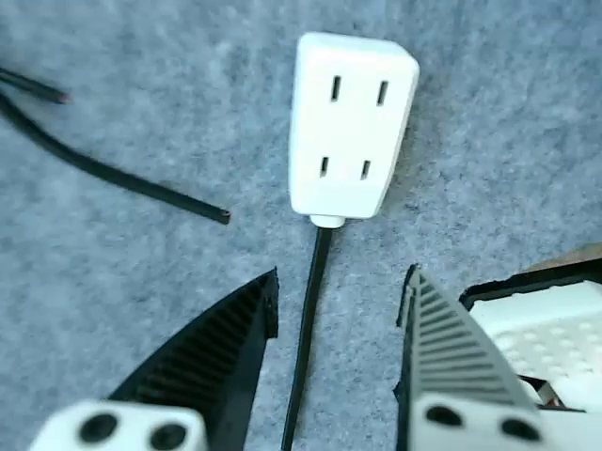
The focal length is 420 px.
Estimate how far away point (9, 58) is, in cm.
11.5
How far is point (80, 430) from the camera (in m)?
0.070
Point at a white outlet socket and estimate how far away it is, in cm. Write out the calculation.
Position in the image: (348, 127)
Edge pixels: (290, 127), (402, 137)
Size in the image = sqrt((402 - 290)**2 + (137 - 127)**2) = 112 px
True size ~ 3.1 cm
Depth = focal length * true size / size in the image = 420 * 3.1 / 112 = 11.6 cm
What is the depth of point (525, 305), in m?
0.171
